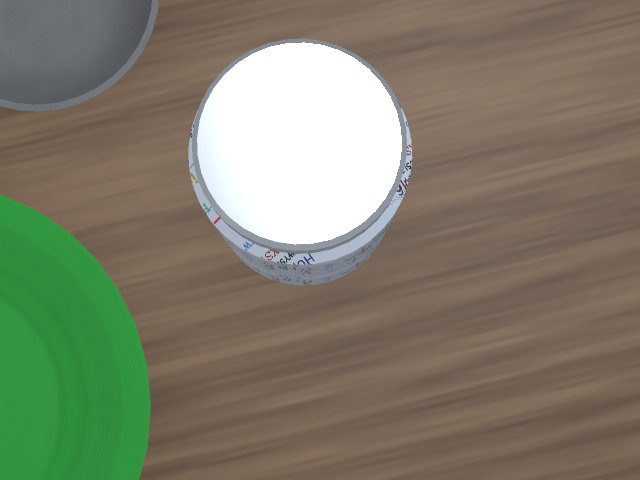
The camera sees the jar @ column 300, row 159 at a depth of 38.8 centimetres.
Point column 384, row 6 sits 53.1 centimetres from the camera.
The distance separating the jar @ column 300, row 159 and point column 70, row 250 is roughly 15.5 centimetres.
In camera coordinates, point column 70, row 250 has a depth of 50.0 centimetres.
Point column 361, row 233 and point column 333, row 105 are 4.5 centimetres apart.
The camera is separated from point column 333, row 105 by 39.0 centimetres.
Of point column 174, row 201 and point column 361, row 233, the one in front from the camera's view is point column 361, row 233.
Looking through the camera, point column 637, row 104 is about 52.6 centimetres away.
